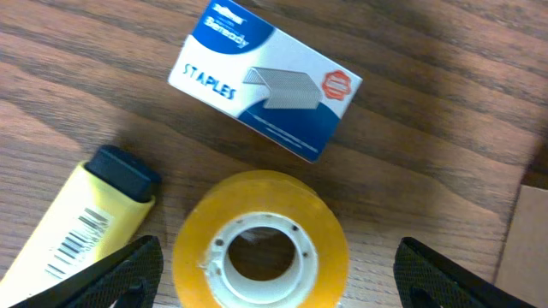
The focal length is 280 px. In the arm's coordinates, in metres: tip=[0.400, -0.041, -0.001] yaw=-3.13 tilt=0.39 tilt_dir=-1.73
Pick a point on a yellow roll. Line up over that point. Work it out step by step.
Yellow roll: at (261, 198)
Spot straight below the gripper: (271, 242)
Gap right in the picture ≈ -0.005 m
Gap up in the picture ≈ 0.022 m
Picture right, in the arm's axes = (cos(yaw), sin(yaw)) = (cos(-3.13), sin(-3.13)) = (-1.000, -0.012)
Picture up, in the arm's axes = (-sin(yaw), cos(yaw)) = (0.012, -1.000)
Move = gap right · picture right + gap up · picture up = -0.005 · (-1.000, -0.012) + 0.022 · (0.012, -1.000) = (0.005, -0.022) m
Goal = tip + move = (0.400, -0.041) + (0.005, -0.022) = (0.405, -0.063) m
Distance to move = √(0.005² + (-0.022)²) = 0.023 m
Lined up before the move (within 0.02 m)? 0.023 ≥ 0.02, so no
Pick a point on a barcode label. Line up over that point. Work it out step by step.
Barcode label: at (73, 252)
Spot straight below the gripper: (271, 242)
Gap right in the picture ≈ -0.063 m
Gap up in the picture ≈ 0.003 m
Picture right, in the arm's axes = (cos(yaw), sin(yaw)) = (cos(-3.13), sin(-3.13)) = (-1.000, -0.012)
Picture up, in the arm's axes = (-sin(yaw), cos(yaw)) = (0.012, -1.000)
Move = gap right · picture right + gap up · picture up = -0.063 · (-1.000, -0.012) + 0.003 · (0.012, -1.000) = (0.063, -0.002) m
Goal = tip + move = (0.400, -0.041) + (0.063, -0.002) = (0.463, -0.043) m
Distance to move = √(0.063² + (-0.002)²) = 0.063 m
Lined up before the move (within 0.02 m)? 0.063 ≥ 0.02, so no
